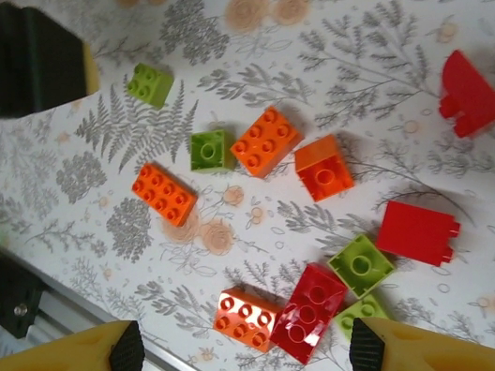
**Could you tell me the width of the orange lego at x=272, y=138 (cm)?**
4.6 centimetres

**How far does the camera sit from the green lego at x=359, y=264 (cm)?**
24.5 centimetres

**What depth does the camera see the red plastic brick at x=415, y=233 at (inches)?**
8.6 inches

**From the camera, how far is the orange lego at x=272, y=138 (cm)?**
27.8 centimetres

